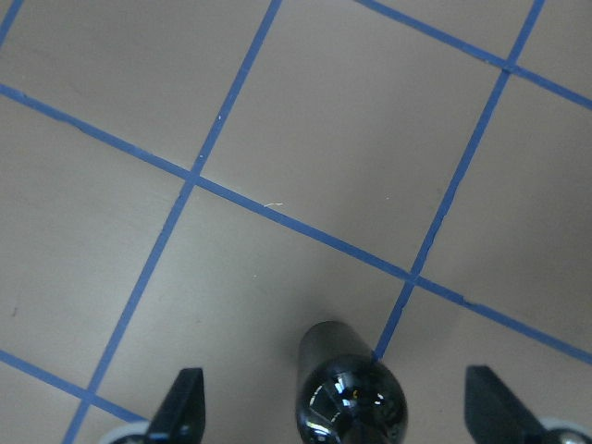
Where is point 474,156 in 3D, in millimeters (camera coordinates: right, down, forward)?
(176, -65, 433)

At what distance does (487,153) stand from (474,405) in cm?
34.8

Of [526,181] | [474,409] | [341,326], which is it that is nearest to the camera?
[474,409]

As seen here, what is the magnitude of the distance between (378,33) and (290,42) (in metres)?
0.09

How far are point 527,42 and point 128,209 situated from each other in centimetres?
44.2

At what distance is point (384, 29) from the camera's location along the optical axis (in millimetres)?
439

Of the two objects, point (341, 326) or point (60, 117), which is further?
point (60, 117)

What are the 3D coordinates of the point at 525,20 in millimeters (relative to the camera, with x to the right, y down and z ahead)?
(233, -207, 440)

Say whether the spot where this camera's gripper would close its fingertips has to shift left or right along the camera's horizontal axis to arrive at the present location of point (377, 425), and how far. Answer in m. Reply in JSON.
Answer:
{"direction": "right", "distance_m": 0.032}

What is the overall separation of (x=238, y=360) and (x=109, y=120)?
0.27 m

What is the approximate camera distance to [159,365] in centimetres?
42.2

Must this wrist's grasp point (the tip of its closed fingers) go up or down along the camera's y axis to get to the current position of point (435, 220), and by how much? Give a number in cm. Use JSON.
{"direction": "up", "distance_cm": 5.9}

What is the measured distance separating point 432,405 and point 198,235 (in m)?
0.29

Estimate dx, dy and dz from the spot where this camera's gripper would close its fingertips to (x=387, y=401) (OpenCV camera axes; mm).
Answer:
(41, 52, 101)

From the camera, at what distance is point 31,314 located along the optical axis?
42.4 centimetres

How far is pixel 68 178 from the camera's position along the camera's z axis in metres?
0.43

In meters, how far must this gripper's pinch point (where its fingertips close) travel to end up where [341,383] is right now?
0.11

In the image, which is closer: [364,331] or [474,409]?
[474,409]

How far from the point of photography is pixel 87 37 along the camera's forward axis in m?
0.44

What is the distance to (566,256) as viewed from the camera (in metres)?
0.43

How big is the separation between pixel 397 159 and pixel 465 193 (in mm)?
77

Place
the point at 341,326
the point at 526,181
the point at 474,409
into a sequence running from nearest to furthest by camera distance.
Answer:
the point at 474,409, the point at 341,326, the point at 526,181

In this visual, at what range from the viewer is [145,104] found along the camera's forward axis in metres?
0.43

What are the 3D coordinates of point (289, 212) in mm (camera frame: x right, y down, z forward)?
(-11, -9, 430)

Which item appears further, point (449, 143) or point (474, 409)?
point (449, 143)

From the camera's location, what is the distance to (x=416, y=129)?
0.43 metres

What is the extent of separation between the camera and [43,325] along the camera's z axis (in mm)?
424
